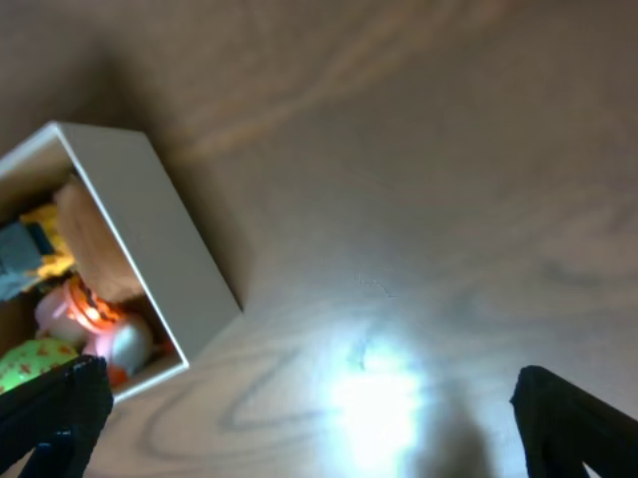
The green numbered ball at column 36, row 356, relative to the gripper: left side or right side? left
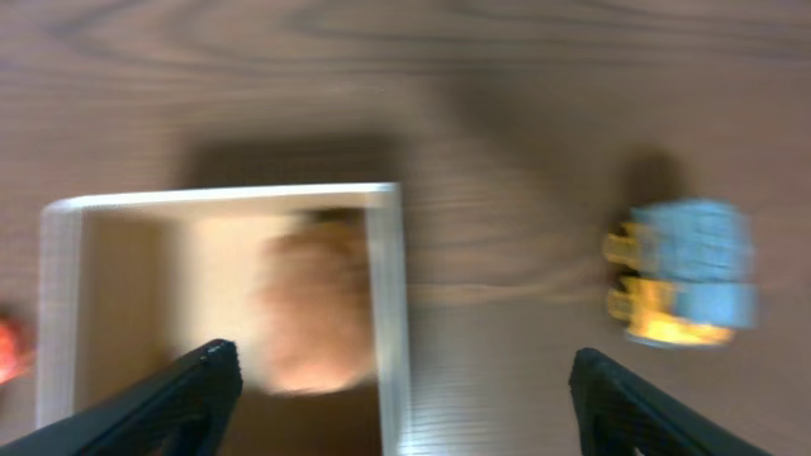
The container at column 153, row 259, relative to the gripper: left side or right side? left
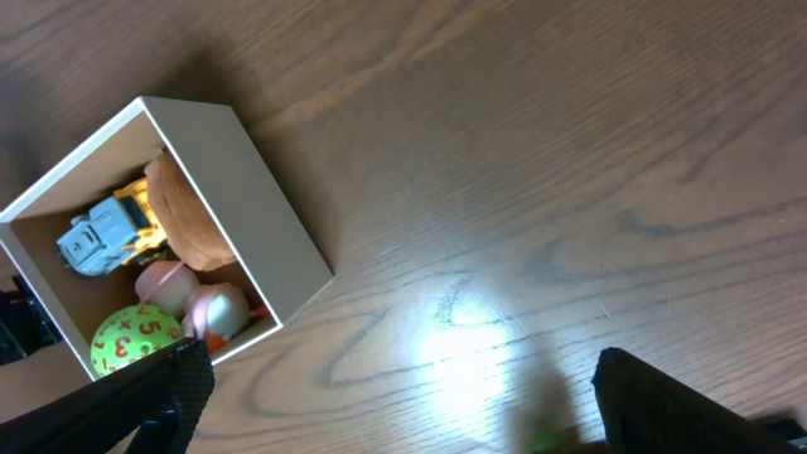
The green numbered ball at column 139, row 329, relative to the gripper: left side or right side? left
